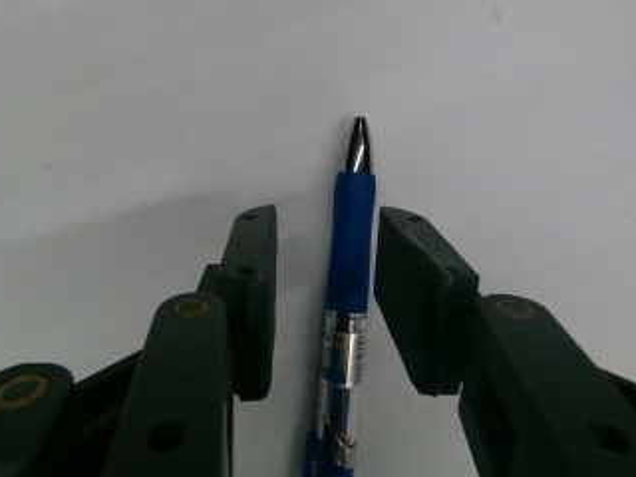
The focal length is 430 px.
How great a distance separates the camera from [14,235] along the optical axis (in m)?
0.115

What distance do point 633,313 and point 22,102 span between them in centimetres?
19.7

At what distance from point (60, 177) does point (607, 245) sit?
16.8 centimetres

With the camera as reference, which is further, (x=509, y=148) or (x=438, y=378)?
(x=509, y=148)

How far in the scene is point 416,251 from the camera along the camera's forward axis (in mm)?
86

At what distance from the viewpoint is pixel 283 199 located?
126mm

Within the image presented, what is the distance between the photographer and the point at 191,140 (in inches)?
4.80

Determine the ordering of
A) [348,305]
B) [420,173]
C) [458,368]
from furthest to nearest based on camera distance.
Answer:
[420,173] > [348,305] > [458,368]

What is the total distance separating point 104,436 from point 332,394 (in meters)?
0.072

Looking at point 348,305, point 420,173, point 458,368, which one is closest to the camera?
point 458,368

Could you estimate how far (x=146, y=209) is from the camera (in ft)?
0.395

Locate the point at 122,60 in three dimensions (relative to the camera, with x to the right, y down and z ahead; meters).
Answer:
(-0.055, -0.050, 0.119)

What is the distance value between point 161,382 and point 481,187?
114 millimetres

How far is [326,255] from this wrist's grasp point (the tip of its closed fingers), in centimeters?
1.5

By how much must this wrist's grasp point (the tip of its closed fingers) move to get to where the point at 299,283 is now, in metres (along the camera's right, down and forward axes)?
(-0.010, 0.006, 0.014)

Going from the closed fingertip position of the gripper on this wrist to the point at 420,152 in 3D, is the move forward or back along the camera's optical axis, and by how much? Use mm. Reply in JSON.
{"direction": "forward", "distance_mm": 19}

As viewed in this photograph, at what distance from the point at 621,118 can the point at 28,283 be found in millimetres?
187

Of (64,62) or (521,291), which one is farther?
(521,291)

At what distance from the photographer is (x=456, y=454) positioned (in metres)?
0.135

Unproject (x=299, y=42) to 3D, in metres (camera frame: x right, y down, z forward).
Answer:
(-0.006, -0.058, 0.126)

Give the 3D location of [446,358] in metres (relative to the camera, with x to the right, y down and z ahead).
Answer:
(0.023, 0.022, 0.078)

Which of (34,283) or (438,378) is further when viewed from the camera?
(34,283)

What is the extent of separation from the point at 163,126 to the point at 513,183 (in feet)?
0.352

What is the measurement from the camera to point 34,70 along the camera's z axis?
0.377 ft

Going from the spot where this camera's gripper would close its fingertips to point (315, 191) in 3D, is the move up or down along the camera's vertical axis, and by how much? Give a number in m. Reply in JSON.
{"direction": "up", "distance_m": 0.021}

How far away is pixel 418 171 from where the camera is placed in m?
0.133

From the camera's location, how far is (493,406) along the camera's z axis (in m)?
0.066
